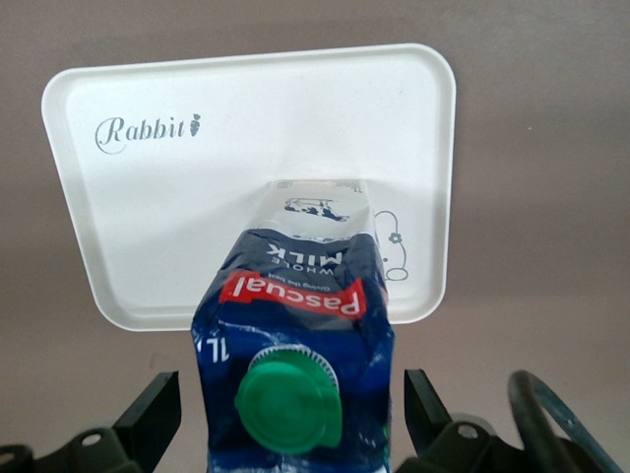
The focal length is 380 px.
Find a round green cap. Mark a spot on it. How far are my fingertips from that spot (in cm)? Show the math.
Where the fingertips would meet: at (292, 376), depth ≈ 16.4 cm
Round green cap: at (287, 401), depth ≈ 11.6 cm
Forward = object depth - fingertip depth = 11.6 - 16.4 = -4.8 cm
Right of the fingertips ≈ 0.2 cm
Down from the fingertips ≈ -1.0 cm
Distance = √(forward² + right² + down²) = √((-4.8)² + 0.2² + (-1.0)²) = 4.9 cm
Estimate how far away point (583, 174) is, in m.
0.292
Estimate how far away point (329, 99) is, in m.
0.275
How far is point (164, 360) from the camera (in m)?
0.362
